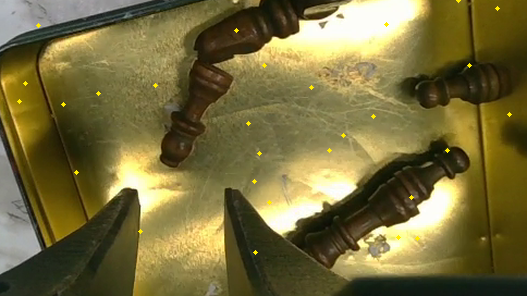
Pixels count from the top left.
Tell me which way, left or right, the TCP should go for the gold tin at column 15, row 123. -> Left.
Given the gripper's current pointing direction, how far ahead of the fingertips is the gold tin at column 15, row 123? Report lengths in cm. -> 2.0 cm.
